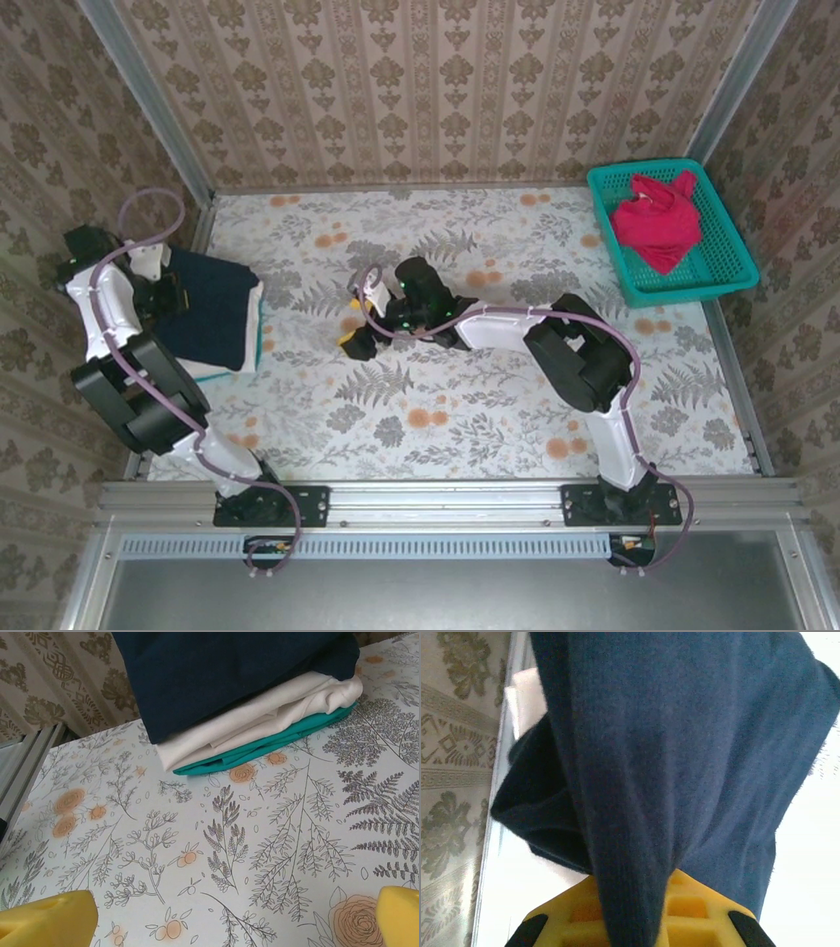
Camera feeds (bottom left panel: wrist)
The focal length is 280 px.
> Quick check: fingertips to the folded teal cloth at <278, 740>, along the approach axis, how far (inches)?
Approx. 8.9 in.
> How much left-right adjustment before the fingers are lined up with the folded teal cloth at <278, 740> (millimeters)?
48 mm to the right.
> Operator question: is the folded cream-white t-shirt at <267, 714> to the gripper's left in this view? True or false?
False.
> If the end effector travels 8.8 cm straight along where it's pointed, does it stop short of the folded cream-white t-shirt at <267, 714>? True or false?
True.
